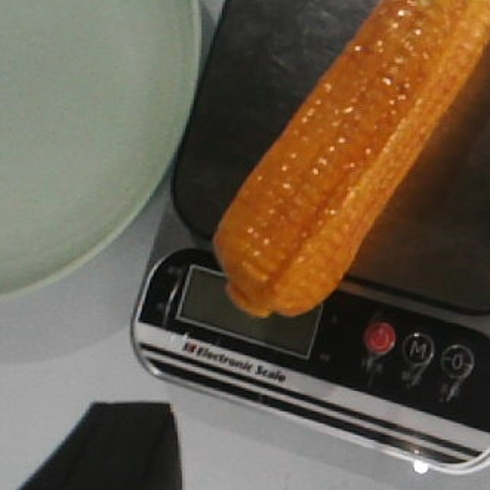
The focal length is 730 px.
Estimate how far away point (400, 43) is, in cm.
22.0
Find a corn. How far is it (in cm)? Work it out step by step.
Pixel: (293, 228)
Opposite edges: (310, 92), (416, 158)
Size in pixels = sqrt((416 - 310)**2 + (158 - 92)**2) = 125 px
Actual size ~ 3.9 cm
Depth = focal length * actual size / size in pixels = 730 * 3.9 / 125 = 22.8 cm
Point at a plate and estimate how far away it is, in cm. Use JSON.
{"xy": [40, 33], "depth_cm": 31.9}
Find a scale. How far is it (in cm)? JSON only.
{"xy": [407, 364], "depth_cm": 26.3}
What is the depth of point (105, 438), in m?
0.10
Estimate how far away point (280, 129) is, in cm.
26.5
